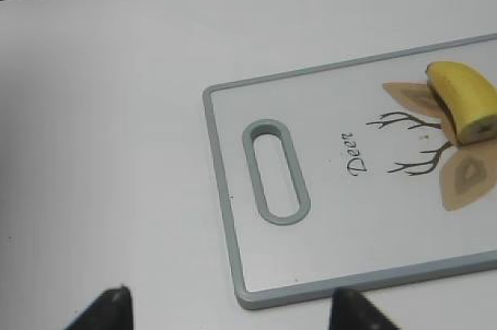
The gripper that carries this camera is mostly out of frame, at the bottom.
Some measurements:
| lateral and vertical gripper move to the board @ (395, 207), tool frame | 12.3 centimeters right / 8.0 centimeters down |
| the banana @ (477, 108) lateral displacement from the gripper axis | 18.5 centimeters right |
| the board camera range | 38.3 centimeters |
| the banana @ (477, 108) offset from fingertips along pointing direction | 28.8 centimeters |
